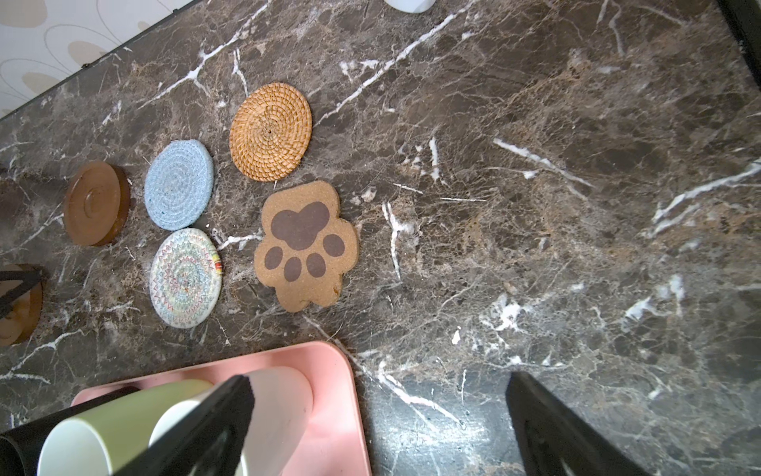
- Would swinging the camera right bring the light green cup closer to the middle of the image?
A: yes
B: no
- B: no
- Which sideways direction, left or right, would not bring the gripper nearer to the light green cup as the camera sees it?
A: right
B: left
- A: right
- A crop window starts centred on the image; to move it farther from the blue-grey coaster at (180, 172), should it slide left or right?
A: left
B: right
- B: right
